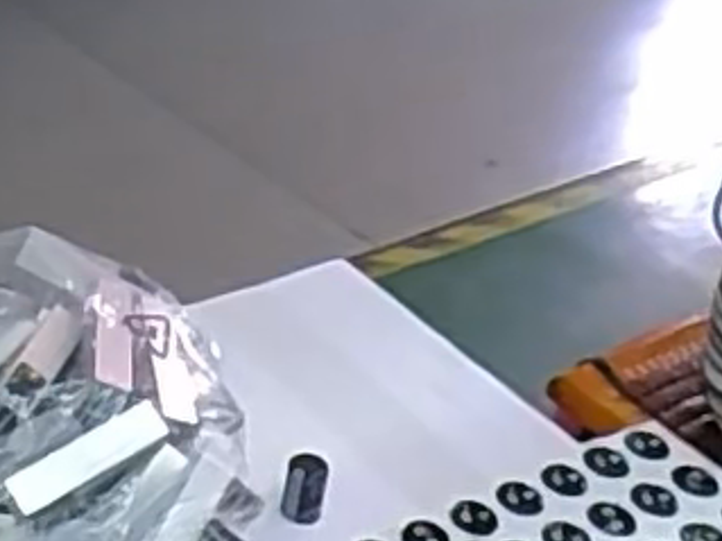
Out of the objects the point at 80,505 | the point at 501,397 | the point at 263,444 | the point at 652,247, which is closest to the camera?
the point at 80,505

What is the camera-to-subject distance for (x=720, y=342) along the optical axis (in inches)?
39.80

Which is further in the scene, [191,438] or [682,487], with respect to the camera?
[682,487]

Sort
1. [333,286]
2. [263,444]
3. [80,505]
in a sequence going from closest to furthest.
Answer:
[80,505] → [263,444] → [333,286]

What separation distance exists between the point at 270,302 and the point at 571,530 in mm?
288

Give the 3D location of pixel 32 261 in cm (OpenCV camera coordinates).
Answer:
(-17.8, -0.4, 69.8)

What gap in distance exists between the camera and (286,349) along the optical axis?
0.859 metres

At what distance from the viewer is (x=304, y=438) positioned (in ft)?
2.562

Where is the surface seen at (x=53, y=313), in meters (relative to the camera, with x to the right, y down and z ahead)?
(-0.159, 0.023, 0.671)

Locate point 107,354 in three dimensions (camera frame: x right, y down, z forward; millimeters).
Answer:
(-126, 42, 648)

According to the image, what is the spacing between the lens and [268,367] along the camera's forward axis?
0.826 m

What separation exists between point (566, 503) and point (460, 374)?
0.168 meters

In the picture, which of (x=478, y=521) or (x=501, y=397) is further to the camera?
(x=501, y=397)

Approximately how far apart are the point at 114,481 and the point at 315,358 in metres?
0.257

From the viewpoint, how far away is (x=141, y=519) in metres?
0.634

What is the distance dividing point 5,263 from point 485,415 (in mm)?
304

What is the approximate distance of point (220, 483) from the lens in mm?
657

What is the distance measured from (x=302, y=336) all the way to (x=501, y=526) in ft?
0.764

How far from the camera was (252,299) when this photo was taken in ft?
2.987

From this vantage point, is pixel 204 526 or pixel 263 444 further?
pixel 263 444

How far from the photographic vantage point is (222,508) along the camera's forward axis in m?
0.653

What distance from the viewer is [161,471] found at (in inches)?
25.20

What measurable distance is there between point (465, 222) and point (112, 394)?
185.8 centimetres
